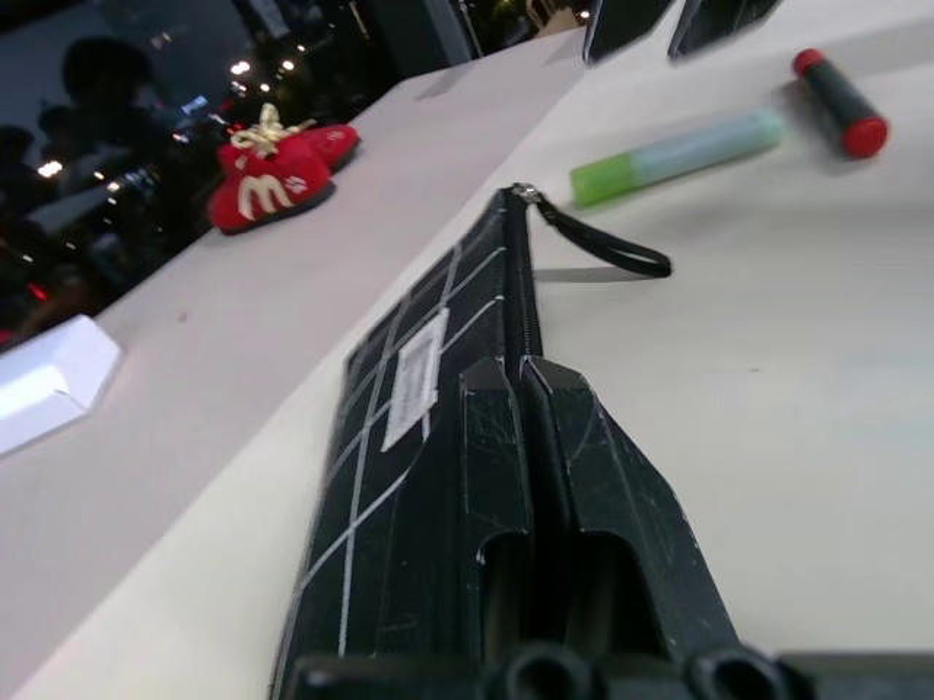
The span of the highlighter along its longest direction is 11 cm.
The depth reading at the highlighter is 30 cm.
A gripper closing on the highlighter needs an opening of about 2 cm.
